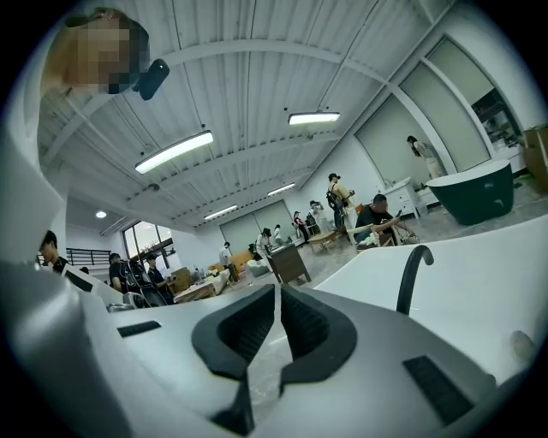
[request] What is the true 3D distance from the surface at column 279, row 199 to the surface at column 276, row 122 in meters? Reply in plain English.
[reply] Measured in 3D, the distance from the surface at column 279, row 199 to the surface at column 276, row 122 is 3.28 m.
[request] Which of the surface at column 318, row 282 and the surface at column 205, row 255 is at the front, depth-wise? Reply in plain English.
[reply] In the comparison between the surface at column 318, row 282 and the surface at column 205, row 255, the closer to the camera is the surface at column 318, row 282.
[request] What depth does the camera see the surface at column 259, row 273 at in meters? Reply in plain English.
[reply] In this image, the depth of the surface at column 259, row 273 is roughly 4.22 m.
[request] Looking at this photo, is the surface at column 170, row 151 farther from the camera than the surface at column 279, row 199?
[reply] nope
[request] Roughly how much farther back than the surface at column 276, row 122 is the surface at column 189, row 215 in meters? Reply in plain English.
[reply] Compared with the surface at column 276, row 122, the surface at column 189, row 215 is farther from the lens by 1.74 m.
